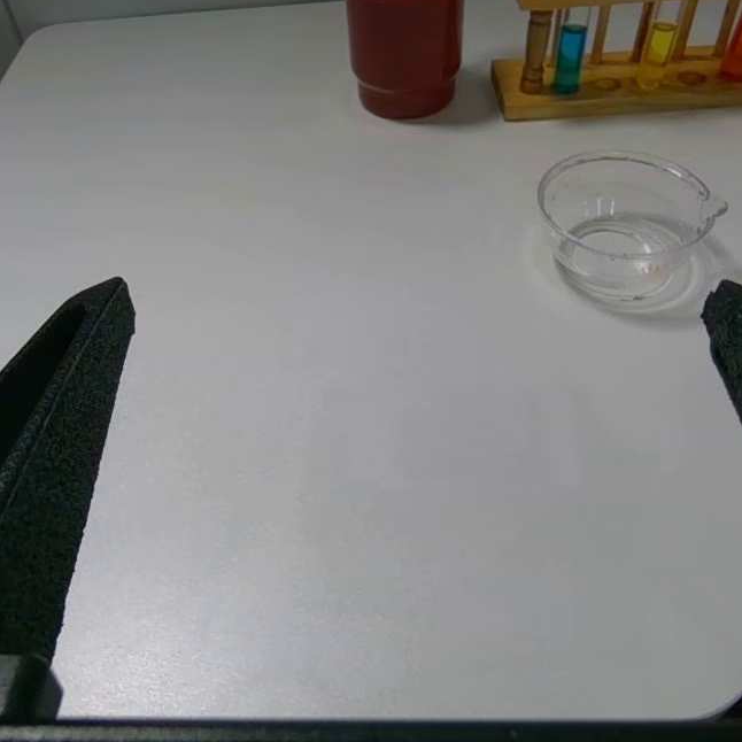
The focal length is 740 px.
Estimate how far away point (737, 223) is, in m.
0.41
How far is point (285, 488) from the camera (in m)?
0.32
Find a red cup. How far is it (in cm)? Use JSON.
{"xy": [404, 28], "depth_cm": 46.3}
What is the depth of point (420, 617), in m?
0.28
